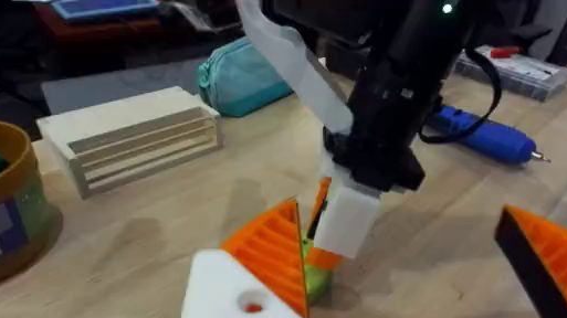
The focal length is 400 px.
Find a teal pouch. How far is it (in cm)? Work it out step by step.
Position in the image: (241, 83)
Edges: (212, 54), (258, 107)
Apparent size = √((258 − 212)² + (107 − 54)²) = 70 px
Actual size ≈ 10.4 cm
Depth = focal length × actual size / apparent size = 400 × 10.4 / 70 = 59.4 cm
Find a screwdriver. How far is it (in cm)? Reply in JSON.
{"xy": [499, 141], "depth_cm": 54.5}
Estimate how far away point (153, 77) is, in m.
1.369
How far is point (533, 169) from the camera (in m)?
0.557
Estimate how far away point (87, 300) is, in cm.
34.1
